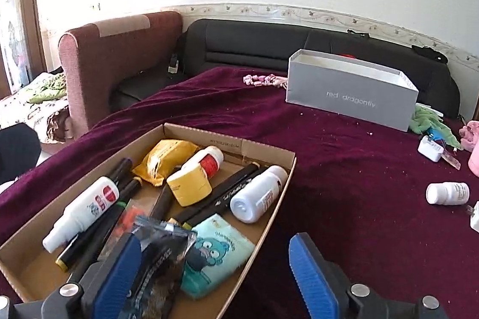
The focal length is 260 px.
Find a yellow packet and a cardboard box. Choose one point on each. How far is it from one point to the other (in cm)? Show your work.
Yellow packet: pixel (171, 153), depth ≈ 31.5 cm
Cardboard box: pixel (339, 84), depth ≈ 45.4 cm
Gap across the image ≈ 33.3 cm
Depth gap = 45.4 - 31.5 = 13.9 cm
Straight-line distance = √(gap across the image² + depth gap²) = √(33.3² + 13.9²) = 36.1 cm
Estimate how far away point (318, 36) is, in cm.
127.6
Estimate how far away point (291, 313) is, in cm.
18.2
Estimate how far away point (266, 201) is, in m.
0.254
